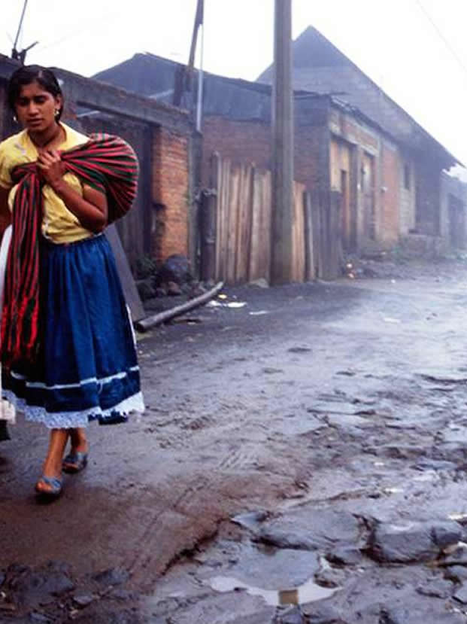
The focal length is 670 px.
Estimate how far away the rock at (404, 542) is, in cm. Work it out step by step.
Opposite edges: (371, 547), (437, 545)
Real size ≈ 20.0 cm
Size in the image = √((437 - 371)² + (547 - 545)²) = 66 px
Depth = focal length · real size / size in the image = 670 · 20.0 / 66 = 203.0 cm
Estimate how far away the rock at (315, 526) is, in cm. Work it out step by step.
Opposite edges: (256, 532), (361, 531)
Real size ≈ 33.5 cm
Size in the image = √((361 - 256)² + (532 - 531)²) = 105 px
Depth = focal length · real size / size in the image = 670 · 33.5 / 105 = 213.8 cm
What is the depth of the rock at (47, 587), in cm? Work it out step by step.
Opposite edges: (12, 589), (74, 579)
Real size ≈ 16.8 cm
Size in the image = √((74 - 12)² + (589 - 579)²) = 63 px
Depth = focal length · real size / size in the image = 670 · 16.8 / 63 = 178.7 cm
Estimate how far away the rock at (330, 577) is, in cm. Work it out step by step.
Opposite edges: (314, 578), (346, 578)
Real size ≈ 8.7 cm
Size in the image = 346 - 314 = 32 px
Depth = focal length · real size / size in the image = 670 · 8.7 / 32 = 182.2 cm
